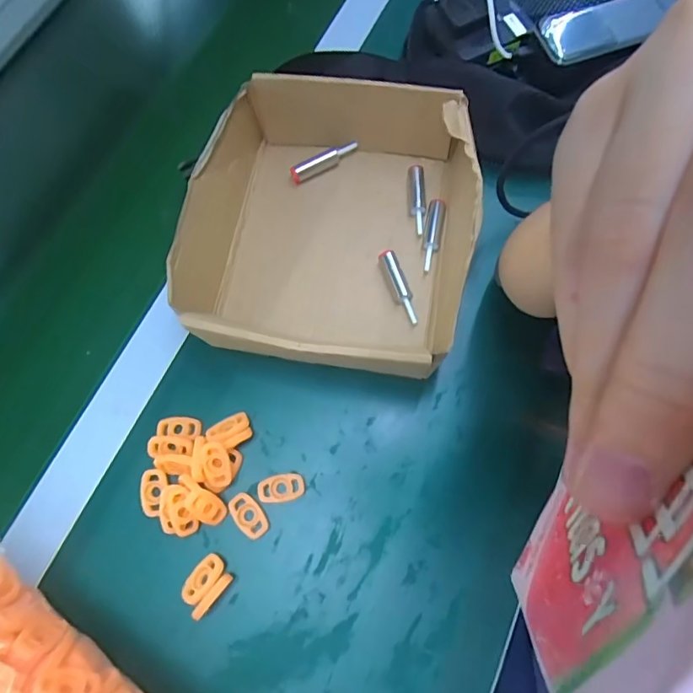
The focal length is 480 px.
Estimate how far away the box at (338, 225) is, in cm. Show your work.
Edge pixels: (176, 227), (481, 227)
Actual size ≈ 23.6 cm
Apparent size = 481 - 176 = 305 px
Distance = focal length × actual size / apparent size = 480 × 23.6 / 305 = 37.1 cm
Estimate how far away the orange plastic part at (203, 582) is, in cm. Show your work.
Edge pixels: (220, 557), (184, 602)
Actual size ≈ 3.9 cm
Apparent size = √((220 - 184)² + (602 - 557)²) = 58 px
Distance = focal length × actual size / apparent size = 480 × 3.9 / 58 = 32.3 cm
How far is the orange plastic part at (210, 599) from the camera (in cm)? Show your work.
Edge pixels: (230, 573), (193, 619)
Actual size ≈ 3.9 cm
Apparent size = √((230 - 193)² + (619 - 573)²) = 59 px
Distance = focal length × actual size / apparent size = 480 × 3.9 / 59 = 31.7 cm
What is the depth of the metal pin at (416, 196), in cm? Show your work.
Edge pixels: (415, 164), (419, 237)
Actual size ≈ 6.2 cm
Apparent size = √((419 - 415)² + (237 - 164)²) = 73 px
Distance = focal length × actual size / apparent size = 480 × 6.2 / 73 = 40.8 cm
